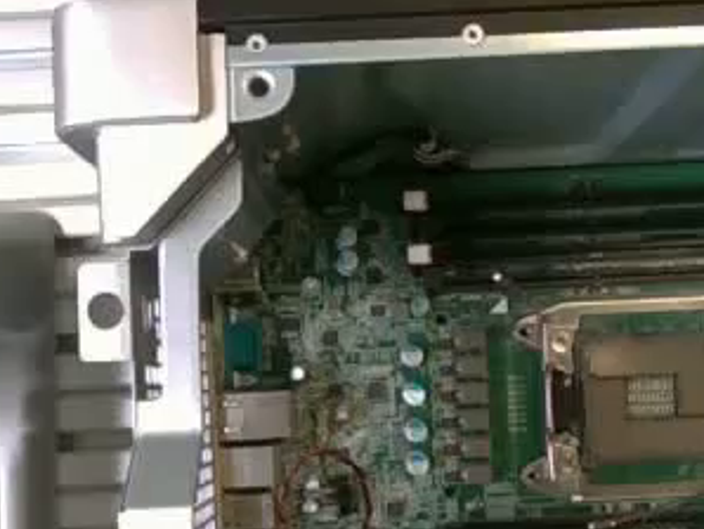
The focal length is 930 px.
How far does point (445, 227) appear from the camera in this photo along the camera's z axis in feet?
1.191

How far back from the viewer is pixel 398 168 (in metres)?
0.364

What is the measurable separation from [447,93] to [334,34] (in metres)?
0.061

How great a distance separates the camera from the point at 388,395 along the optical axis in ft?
1.179

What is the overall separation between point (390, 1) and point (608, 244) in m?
0.177

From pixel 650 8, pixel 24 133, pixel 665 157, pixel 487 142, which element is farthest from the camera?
pixel 24 133

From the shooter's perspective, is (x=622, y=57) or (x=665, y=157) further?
(x=665, y=157)

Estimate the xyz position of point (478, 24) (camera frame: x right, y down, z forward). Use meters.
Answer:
(0.029, -0.055, 0.222)

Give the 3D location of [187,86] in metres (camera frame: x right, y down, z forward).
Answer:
(-0.038, -0.041, 0.220)

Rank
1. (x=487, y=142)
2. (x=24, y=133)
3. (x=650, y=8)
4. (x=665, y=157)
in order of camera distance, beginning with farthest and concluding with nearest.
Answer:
(x=24, y=133) > (x=665, y=157) > (x=487, y=142) > (x=650, y=8)

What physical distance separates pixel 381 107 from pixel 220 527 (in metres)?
0.156

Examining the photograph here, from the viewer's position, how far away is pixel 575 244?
0.364 meters

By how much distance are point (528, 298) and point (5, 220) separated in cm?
21.6

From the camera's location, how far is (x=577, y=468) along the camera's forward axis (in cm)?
34.8

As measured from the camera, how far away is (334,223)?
0.370 m

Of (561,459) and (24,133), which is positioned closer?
(561,459)

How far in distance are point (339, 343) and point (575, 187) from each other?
0.111 metres

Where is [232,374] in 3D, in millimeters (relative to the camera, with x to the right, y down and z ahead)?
(-45, 42, 352)

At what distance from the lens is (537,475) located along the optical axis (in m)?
0.353

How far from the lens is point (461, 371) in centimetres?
35.5

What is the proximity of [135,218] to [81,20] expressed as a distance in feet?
0.158

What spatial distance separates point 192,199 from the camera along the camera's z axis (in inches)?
9.12

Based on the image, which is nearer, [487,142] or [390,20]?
[390,20]
